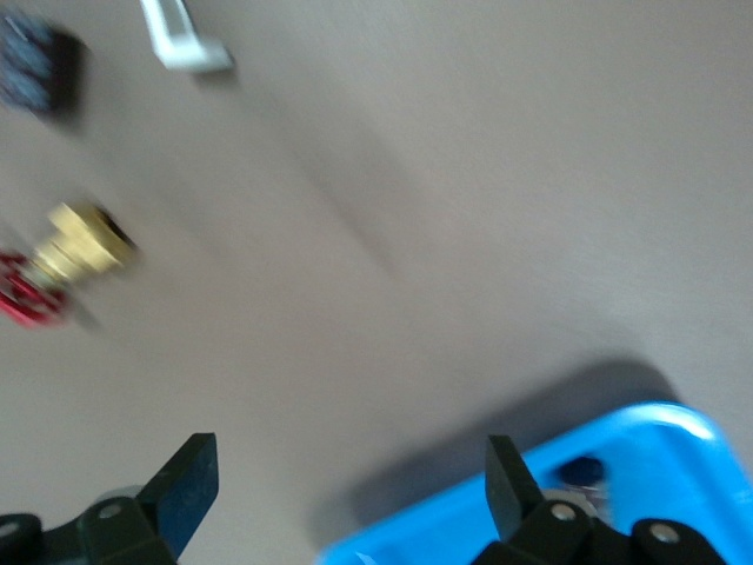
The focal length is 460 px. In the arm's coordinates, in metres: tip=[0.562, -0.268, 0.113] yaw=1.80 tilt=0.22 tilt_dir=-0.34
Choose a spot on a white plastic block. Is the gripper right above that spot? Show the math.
White plastic block: at (182, 35)
Spot straight below the gripper: (386, 337)
Error right in the image ≈ -0.099 m
Error up in the image ≈ 0.167 m
Image right, in the arm's axes = (cos(yaw), sin(yaw)) = (cos(1.80), sin(1.80)) = (-0.227, 0.974)
Image up, in the arm's axes = (-sin(yaw), cos(yaw)) = (-0.974, -0.227)
Move = error right × image right + error up × image up = -0.099 × (-0.227, 0.974) + 0.167 × (-0.974, -0.227) = (-0.140, -0.134) m
Goal = tip + move = (0.562, -0.268) + (-0.140, -0.134) = (0.422, -0.402) m
Distance to move = √((-0.140)² + (-0.134)²) = 0.194 m
Lined up (within 0.02 m)? 0.194 ≥ 0.02, so no
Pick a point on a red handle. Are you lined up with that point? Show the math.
Red handle: at (32, 297)
Spot straight below the gripper: (386, 337)
Error right in the image ≈ -0.208 m
Error up in the image ≈ 0.030 m
Image right, in the arm's axes = (cos(yaw), sin(yaw)) = (cos(1.80), sin(1.80)) = (-0.227, 0.974)
Image up, in the arm's axes = (-sin(yaw), cos(yaw)) = (-0.974, -0.227)
Move = error right × image right + error up × image up = -0.208 × (-0.227, 0.974) + 0.030 × (-0.974, -0.227) = (0.018, -0.209) m
Goal = tip + move = (0.562, -0.268) + (0.018, -0.209) = (0.580, -0.477) m
Distance to move = √(0.018² + (-0.209)²) = 0.210 m
Lined up (within 0.02 m)? 0.210 ≥ 0.02, so no
